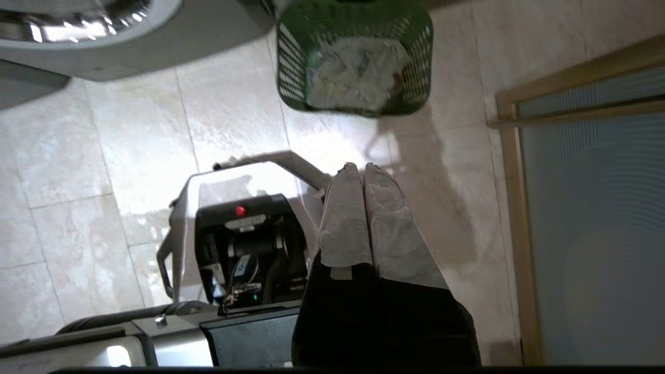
Estimate the distance between the camera and the pale tiled floor at pixel <103, 155>. I need it in centimeters. Just the number. 125.3
Estimate the distance between the camera and the laundry basket at pixel <355, 63>. I need it in centimeters. Just the number. 100.9
Estimate the distance between the camera and pixel <210, 88>. I need it in centimeters. Just the number. 117.5
Estimate the distance between the camera and pixel <643, 58>. I need it in centimeters. Just the number. 53.7
Estimate the distance between the camera and pixel <87, 246>. I need it in centimeters. Just the number. 132.8
